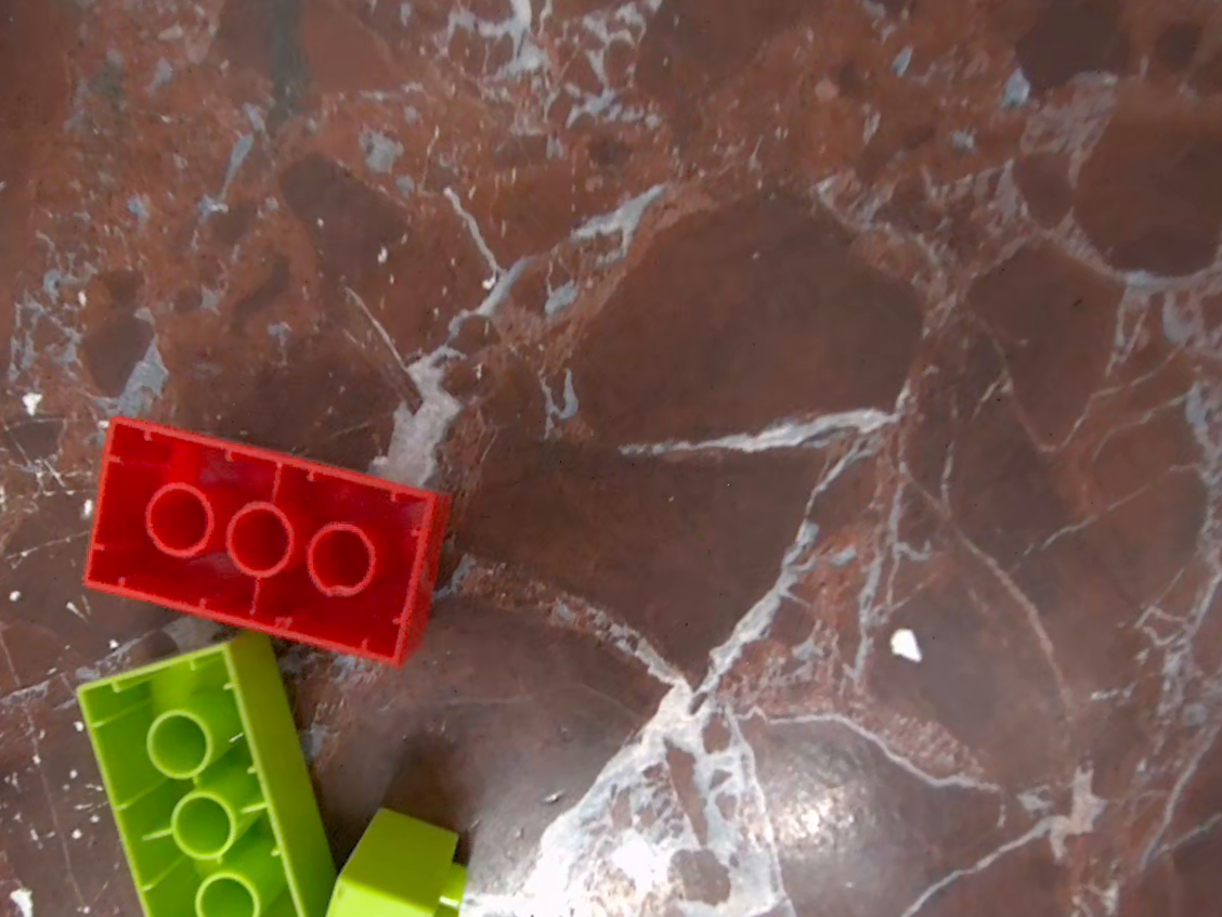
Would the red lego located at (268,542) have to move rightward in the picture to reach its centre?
yes
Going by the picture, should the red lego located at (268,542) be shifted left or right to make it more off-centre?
left
